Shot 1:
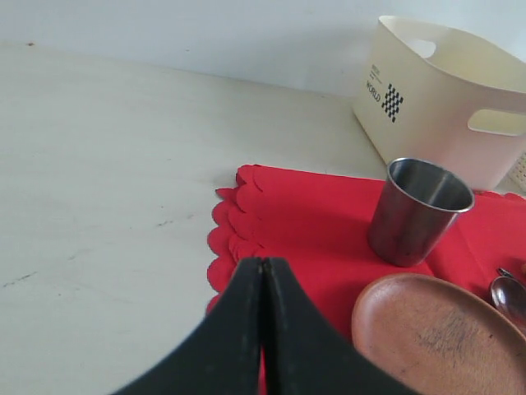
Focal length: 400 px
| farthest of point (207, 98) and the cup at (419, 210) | Point (207, 98). |
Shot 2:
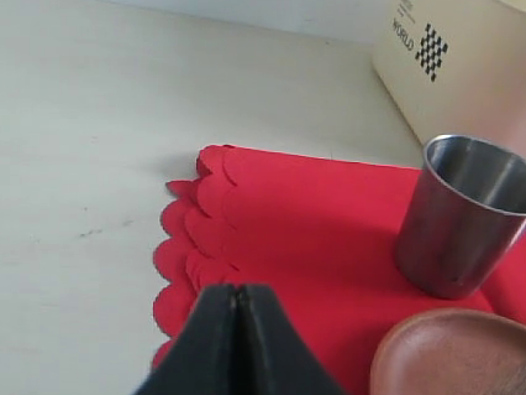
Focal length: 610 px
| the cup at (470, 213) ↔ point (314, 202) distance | 116 mm. |
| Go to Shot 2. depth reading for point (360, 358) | 327 mm. |
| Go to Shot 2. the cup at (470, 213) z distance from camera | 336 mm. |
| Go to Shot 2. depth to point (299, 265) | 370 mm. |
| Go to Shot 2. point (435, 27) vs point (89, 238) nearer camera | Point (89, 238). |
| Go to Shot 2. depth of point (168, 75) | 523 mm. |
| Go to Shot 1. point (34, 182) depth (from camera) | 366 mm. |
